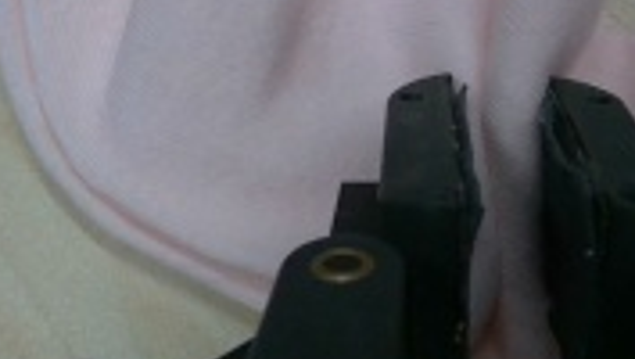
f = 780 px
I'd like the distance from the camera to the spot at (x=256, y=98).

4 inches.

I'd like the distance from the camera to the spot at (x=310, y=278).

3 inches.

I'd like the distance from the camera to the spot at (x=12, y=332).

5 inches.

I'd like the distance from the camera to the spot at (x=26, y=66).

5 inches.

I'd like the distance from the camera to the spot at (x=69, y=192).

5 inches.

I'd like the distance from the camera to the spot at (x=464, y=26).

4 inches.

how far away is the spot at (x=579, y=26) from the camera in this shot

4 inches.

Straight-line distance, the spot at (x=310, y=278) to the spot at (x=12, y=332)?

3 inches.

